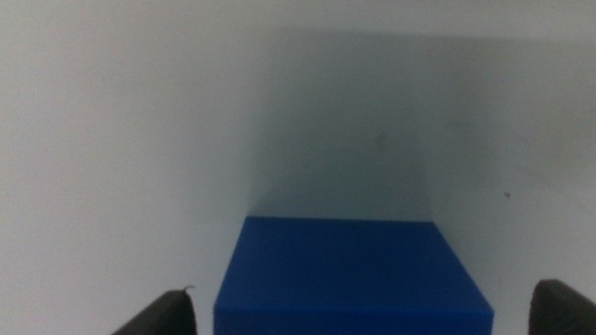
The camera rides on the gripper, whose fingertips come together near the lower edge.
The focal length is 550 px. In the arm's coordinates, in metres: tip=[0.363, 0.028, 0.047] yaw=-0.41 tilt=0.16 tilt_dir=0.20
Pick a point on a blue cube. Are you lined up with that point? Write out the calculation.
Blue cube: pixel (350, 314)
Going straight down, the gripper lands at: (361, 330)
Error right in the picture ≈ -0.003 m
Error up in the picture ≈ 0.010 m
Picture right, in the arm's axes = (cos(yaw), sin(yaw)) = (cos(-0.41), sin(-0.41)) = (0.917, -0.399)
Picture up, in the arm's axes = (-sin(yaw), cos(yaw)) = (0.399, 0.917)
Move = error right × picture right + error up × picture up = -0.003 × (0.917, -0.399) + 0.010 × (0.399, 0.917) = (0.001, 0.010) m
Target = tip + move = (0.363, 0.028) + (0.001, 0.010) = (0.364, 0.038) m
Length of the move = √(0.001² + 0.010²) = 0.010 m
Lined up (within 0.02 m)? 0.010 < 0.02, so yes
